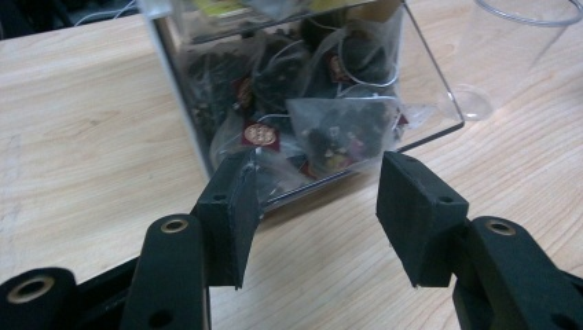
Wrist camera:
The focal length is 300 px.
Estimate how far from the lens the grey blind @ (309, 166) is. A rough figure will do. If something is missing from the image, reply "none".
none
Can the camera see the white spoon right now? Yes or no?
No
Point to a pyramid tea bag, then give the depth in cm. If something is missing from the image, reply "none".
(340, 135), 15 cm
